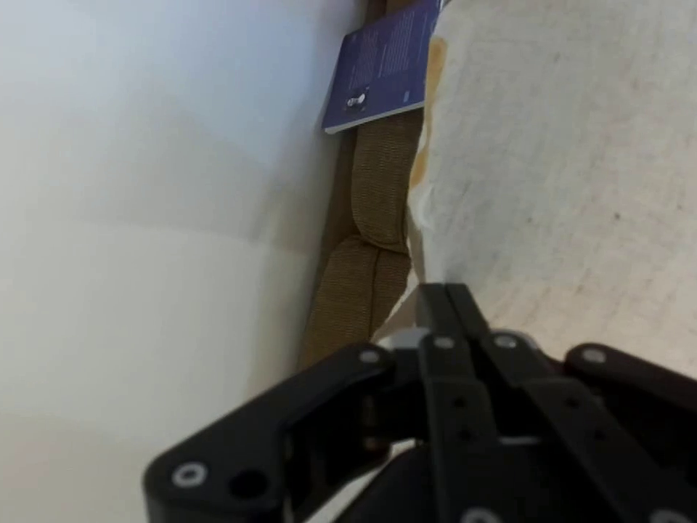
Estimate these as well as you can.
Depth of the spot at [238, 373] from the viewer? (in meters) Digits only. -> 0.74
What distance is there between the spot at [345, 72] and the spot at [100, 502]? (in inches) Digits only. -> 25
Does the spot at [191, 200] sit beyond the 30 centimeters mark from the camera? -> yes
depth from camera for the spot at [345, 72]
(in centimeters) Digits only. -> 76
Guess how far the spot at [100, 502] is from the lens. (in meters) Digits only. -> 0.62
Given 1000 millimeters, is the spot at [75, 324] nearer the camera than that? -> yes
